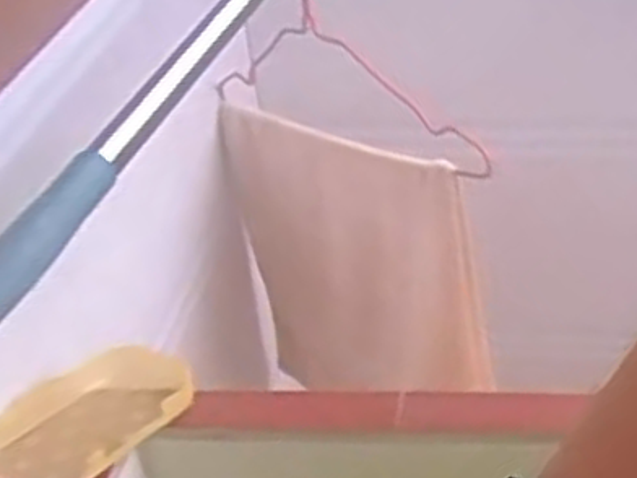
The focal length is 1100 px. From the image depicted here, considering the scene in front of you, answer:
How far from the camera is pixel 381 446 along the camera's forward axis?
2.247 ft

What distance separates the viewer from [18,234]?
0.606m

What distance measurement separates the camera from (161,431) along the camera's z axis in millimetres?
712

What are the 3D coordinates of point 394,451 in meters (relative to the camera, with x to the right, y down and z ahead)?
(0.047, 0.130, 0.682)

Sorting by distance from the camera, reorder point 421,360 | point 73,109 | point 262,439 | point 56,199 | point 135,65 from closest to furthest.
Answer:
1. point 56,199
2. point 262,439
3. point 73,109
4. point 135,65
5. point 421,360

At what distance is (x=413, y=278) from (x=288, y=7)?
10.20 inches

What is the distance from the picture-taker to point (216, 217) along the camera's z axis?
120.3 cm

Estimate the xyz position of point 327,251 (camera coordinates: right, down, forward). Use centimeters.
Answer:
(0.9, 1.1, 104.1)

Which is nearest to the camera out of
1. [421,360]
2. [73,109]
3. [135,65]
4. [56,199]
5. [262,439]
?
[56,199]

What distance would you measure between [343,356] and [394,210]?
0.593 feet

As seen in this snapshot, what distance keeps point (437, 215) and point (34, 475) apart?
381mm

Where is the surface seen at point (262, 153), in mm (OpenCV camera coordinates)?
(-54, -84, 1092)

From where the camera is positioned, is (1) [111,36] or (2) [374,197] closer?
(1) [111,36]

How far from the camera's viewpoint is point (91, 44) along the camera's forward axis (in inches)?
32.86

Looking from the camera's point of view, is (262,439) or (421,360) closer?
(262,439)

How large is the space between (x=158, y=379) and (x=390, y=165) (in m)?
0.291

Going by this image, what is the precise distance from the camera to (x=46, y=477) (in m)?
0.689

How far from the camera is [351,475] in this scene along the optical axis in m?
0.688

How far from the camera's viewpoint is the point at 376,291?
39.67 inches

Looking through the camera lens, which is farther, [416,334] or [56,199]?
[416,334]

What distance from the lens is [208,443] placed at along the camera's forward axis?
708 mm

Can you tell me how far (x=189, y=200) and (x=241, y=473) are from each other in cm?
48.9

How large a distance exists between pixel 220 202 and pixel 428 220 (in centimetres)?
33.7
